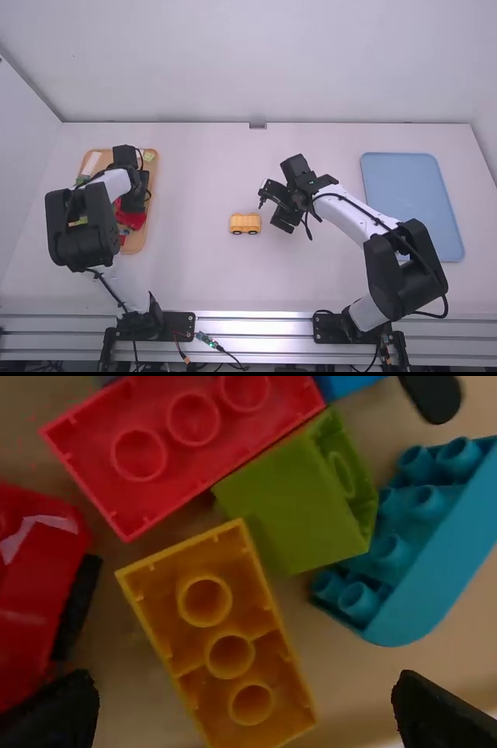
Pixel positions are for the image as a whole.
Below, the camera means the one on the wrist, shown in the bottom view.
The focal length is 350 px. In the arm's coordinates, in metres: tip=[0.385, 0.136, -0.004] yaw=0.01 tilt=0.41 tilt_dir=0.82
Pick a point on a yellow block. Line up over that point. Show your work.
Yellow block: at (229, 655)
Going straight down, the gripper lands at: (243, 690)
Offset right in the picture ≈ -0.004 m
Offset up in the picture ≈ 0.010 m
Picture right, in the arm's axes = (cos(yaw), sin(yaw)) = (cos(0.01), sin(0.01)) = (1.000, 0.010)
Picture up, in the arm's axes = (-sin(yaw), cos(yaw)) = (-0.010, 1.000)
Move = offset right × picture right + offset up × picture up = -0.004 × (1.000, 0.010) + 0.010 × (-0.010, 1.000) = (-0.004, 0.010) m
New position = tip + move = (0.385, 0.136) + (-0.004, 0.010) = (0.381, 0.146) m
Distance to move = √((-0.004)² + 0.010²) = 0.011 m
Lined up to begin with (within 0.02 m)? 0.011 < 0.02, so yes
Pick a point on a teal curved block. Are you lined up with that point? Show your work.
Teal curved block: at (419, 536)
Going straight down, the gripper lands at: (243, 690)
Offset right in the picture ≈ 0.044 m
Offset up in the picture ≈ 0.042 m
Picture right, in the arm's axes = (cos(yaw), sin(yaw)) = (cos(0.01), sin(0.01)) = (1.000, 0.010)
Picture up, in the arm's axes = (-sin(yaw), cos(yaw)) = (-0.010, 1.000)
Move = offset right × picture right + offset up × picture up = 0.044 × (1.000, 0.010) + 0.042 × (-0.010, 1.000) = (0.044, 0.042) m
New position = tip + move = (0.385, 0.136) + (0.044, 0.042) = (0.429, 0.178) m
Distance to move = √(0.044² + 0.042²) = 0.061 m
Lined up (within 0.02 m)? 0.061 ≥ 0.02, so no
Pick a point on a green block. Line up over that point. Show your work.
Green block: at (300, 500)
Going straight down, the gripper lands at: (243, 690)
Offset right in the picture ≈ 0.012 m
Offset up in the picture ≈ 0.051 m
Picture right, in the arm's axes = (cos(yaw), sin(yaw)) = (cos(0.01), sin(0.01)) = (1.000, 0.010)
Picture up, in the arm's axes = (-sin(yaw), cos(yaw)) = (-0.010, 1.000)
Move = offset right × picture right + offset up × picture up = 0.012 × (1.000, 0.010) + 0.051 × (-0.010, 1.000) = (0.011, 0.051) m
New position = tip + move = (0.385, 0.136) + (0.011, 0.051) = (0.396, 0.187) m
Distance to move = √(0.011² + 0.051²) = 0.052 m
Lined up to begin with (within 0.02 m)? 0.052 ≥ 0.02, so no
